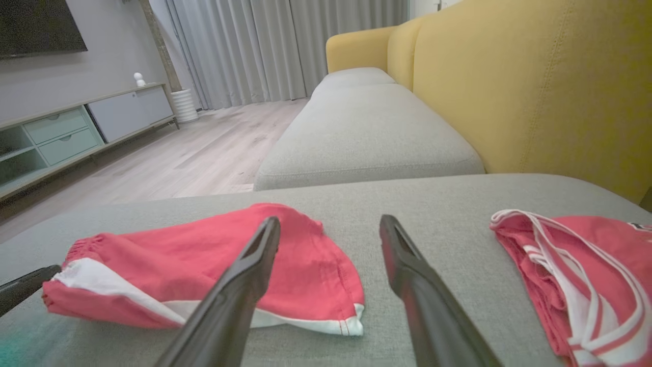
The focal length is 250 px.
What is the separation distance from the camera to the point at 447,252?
0.258 meters

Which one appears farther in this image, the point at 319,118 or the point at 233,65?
the point at 233,65

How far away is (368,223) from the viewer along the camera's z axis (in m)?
0.313

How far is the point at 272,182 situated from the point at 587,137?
627mm

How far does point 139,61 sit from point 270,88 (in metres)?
1.512

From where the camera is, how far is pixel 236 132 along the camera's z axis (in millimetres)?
2332

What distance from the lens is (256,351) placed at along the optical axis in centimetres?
19.4

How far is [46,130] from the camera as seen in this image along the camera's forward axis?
1.552 m

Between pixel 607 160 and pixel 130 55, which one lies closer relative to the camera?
pixel 607 160

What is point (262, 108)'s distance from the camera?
3224 millimetres

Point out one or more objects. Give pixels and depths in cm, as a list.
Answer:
- shorts (204, 250): 23.6 cm
- yellow backrest (535, 92): 43.9 cm

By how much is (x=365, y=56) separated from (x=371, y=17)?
98.7cm

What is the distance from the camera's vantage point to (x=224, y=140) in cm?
216.5

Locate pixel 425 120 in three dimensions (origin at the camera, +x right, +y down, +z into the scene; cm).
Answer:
(28.6, -24.2, 72.2)

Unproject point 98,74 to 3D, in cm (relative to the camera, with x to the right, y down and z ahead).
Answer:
(-207.2, -118.2, 217.8)

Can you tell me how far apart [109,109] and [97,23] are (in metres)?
0.976

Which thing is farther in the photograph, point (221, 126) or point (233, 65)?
point (233, 65)

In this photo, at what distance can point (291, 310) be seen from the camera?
19.7cm
